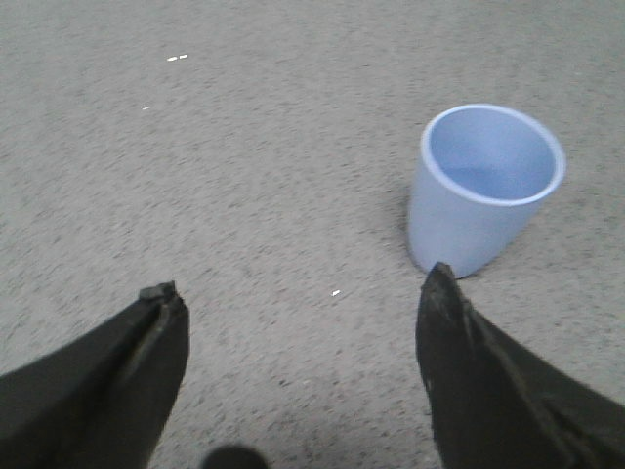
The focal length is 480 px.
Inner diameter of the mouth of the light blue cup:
7.3 cm
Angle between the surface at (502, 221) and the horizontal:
84°
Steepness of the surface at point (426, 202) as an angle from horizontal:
85°
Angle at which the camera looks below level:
55°
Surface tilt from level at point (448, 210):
85°
